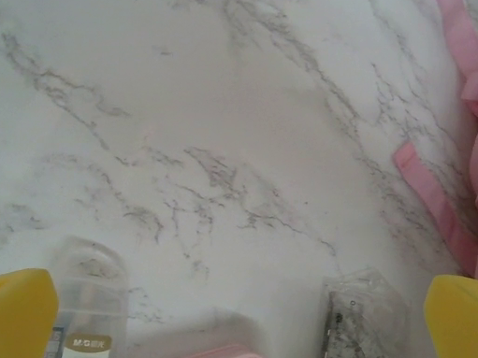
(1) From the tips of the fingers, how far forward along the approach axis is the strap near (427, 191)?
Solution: about 20 cm
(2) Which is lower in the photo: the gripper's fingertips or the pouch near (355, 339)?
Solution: the pouch near (355, 339)
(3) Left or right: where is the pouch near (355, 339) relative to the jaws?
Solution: right
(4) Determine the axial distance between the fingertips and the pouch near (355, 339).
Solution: about 11 cm
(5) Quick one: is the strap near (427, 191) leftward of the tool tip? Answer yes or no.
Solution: no
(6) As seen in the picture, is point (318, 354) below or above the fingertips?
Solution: below
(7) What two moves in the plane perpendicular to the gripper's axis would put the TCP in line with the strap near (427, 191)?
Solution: right by 16 cm, then down by 9 cm
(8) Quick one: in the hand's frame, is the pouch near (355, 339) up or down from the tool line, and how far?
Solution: down by 16 cm
